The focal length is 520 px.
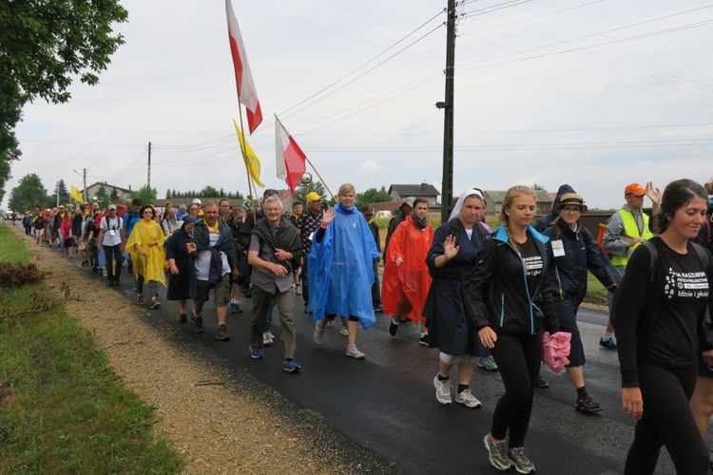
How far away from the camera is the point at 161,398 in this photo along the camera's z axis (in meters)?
4.84

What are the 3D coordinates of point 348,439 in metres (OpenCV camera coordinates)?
(-0.06, 1.53, 3.99)

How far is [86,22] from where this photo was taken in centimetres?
1097

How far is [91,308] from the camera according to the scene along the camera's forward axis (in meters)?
9.25

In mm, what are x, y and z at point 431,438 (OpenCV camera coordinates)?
(565, 1523, 3977)

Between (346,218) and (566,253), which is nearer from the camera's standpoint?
(566,253)

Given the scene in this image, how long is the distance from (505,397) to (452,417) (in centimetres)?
122

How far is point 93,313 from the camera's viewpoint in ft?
28.9

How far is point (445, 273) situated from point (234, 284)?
5.73 m

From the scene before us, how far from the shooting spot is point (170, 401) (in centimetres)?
477

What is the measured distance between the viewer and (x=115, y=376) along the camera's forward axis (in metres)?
5.40

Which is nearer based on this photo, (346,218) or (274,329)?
(346,218)

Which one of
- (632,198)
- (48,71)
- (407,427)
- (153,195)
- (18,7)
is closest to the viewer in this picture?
(407,427)

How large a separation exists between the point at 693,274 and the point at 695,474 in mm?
927

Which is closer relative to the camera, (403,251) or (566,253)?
(566,253)

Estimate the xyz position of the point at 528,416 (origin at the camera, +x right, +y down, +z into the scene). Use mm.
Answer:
(1107, 1156, 3387)

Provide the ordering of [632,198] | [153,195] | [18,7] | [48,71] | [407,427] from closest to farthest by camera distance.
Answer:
[407,427] < [632,198] < [18,7] < [48,71] < [153,195]

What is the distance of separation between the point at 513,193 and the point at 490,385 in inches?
96.7

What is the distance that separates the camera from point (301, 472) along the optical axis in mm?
3475

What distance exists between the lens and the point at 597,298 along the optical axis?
11.4 metres

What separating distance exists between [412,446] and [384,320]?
4.79 meters

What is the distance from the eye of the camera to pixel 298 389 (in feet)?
16.8

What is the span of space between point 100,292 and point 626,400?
11.0 metres
